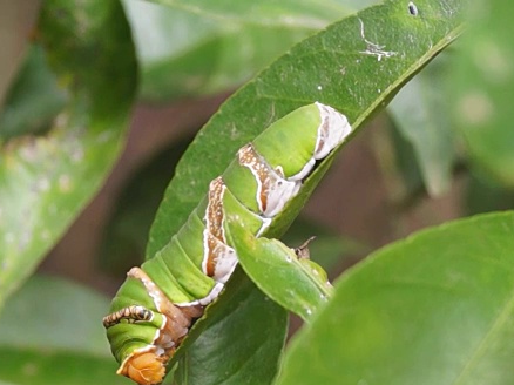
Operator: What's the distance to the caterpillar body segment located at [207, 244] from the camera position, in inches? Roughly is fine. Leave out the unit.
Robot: 7
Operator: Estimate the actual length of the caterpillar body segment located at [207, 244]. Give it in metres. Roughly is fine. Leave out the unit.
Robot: 0.04
